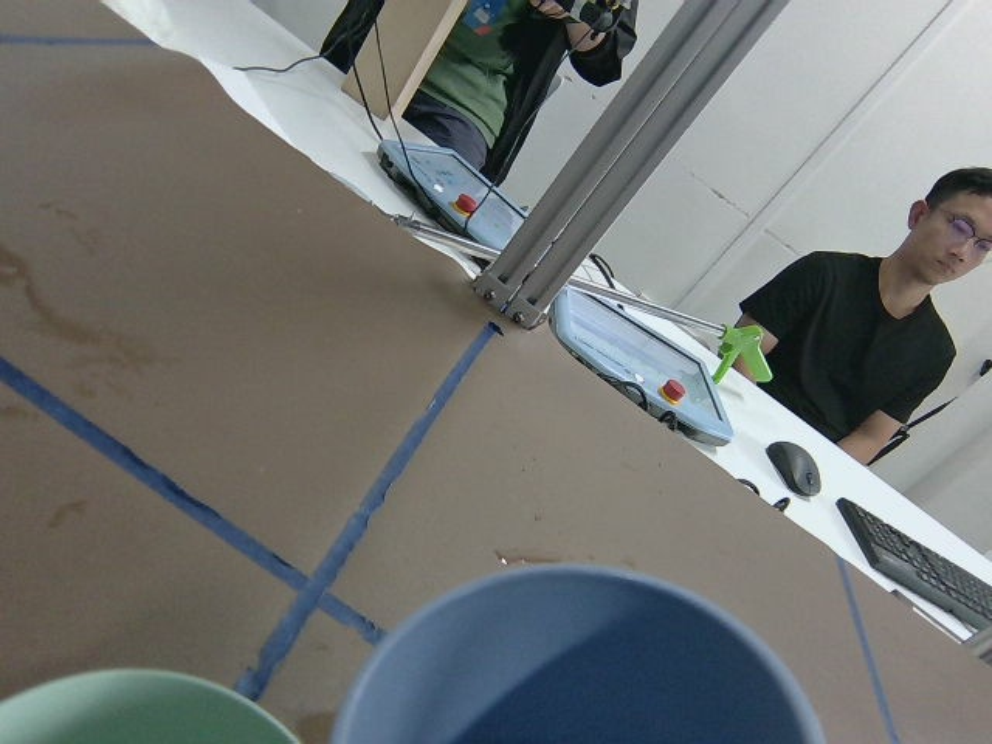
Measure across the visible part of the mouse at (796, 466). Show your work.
Physical size ≈ 9.2 cm
Opposite edges: (779, 441), (815, 494)
Size in pixels = sqrt((815 - 779)^2 + (494 - 441)^2) = 64 px
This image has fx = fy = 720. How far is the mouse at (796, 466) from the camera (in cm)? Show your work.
Distance = focal length * physical size / size in pixels = 720 * 9.2 / 64 = 103.5 cm
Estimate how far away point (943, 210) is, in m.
1.540
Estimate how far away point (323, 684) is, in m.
0.283
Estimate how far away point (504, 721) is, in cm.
21.6
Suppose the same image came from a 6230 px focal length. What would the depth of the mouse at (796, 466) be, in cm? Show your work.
Distance = focal length * physical size / size in pixels = 6230 * 9.2 / 64 = 895.6 cm
